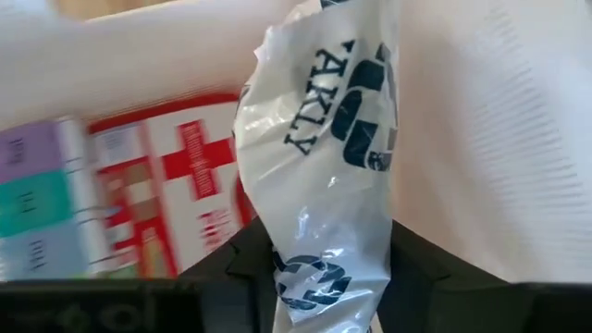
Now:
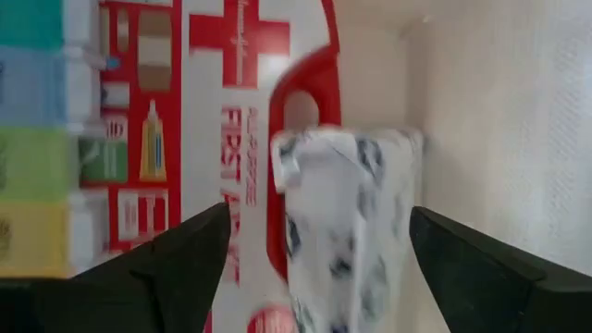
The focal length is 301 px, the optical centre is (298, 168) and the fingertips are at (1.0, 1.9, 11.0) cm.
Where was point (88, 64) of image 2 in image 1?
[95, 219]
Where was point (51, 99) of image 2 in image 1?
[75, 252]
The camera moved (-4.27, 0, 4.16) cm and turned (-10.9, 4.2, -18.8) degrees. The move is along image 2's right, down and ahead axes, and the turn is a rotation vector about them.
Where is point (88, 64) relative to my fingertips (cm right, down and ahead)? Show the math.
Same point in image 1: (95, 219)
Lens distortion: small
Without the rotation = (95, 219) rotated by (10.9, -4.2, 18.8) degrees = (63, 88)
Parallax in x = 63 - 88 = -25 px
Pixels from centre = 63 - 298 = -235 px
Depth = (focal length · move right - pixels from centre · move ahead) / parallax = (301 · (-4.27) - (-235) · 4.16) / (-25) = (-1285.27 - (-977.6)) / (-25) = -307.67 / (-25) = 12.3 cm
Right of the camera = (x - centre x) · depth / focal length = (88 - 298) · 12.3 / 301 = -8.6 cm
Down from the camera = (y - centre y) · depth / focal length = (64 - 168) · 12.3 / 301 = -4.2 cm
Offset = (right, down, depth) - fingertips = (-8.6, -4.2, 12.3) - (1.0, 1.9, 11.0) = (-9.6, -6.1, 1.3) cm
Would the fingertips close on that exact spot? no
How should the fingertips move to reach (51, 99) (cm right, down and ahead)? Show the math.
Same point in image 1: (75, 252)
Lens distortion: small
Without the rotation = (75, 252) rotated by (10.9, -4.2, 18.8) degrees = (35, 114)
Parallax in x = 35 - 51 = -16 px
Pixels from centre = 35 - 298 = -263 px
Depth = (focal length · move right - pixels from centre · move ahead) / parallax = (301 · (-4.27) - (-263) · 4.16) / (-16) = (-1285.27 - (-1094.08)) / (-16) = -191.19 / (-16) = 11.9 cm
Right of the camera = (x - centre x) · depth / focal length = (51 - 298) · 11.9 / 301 = -9.8 cm
Down from the camera = (y - centre y) · depth / focal length = (99 - 168) · 11.9 / 301 = -2.7 cm
Offset = (right, down, depth) - fingertips = (-9.8, -2.7, 11.9) - (1.0, 1.9, 11.0) = (-10.8, -4.6, 0.9) cm
Would the fingertips close on that exact spot? no
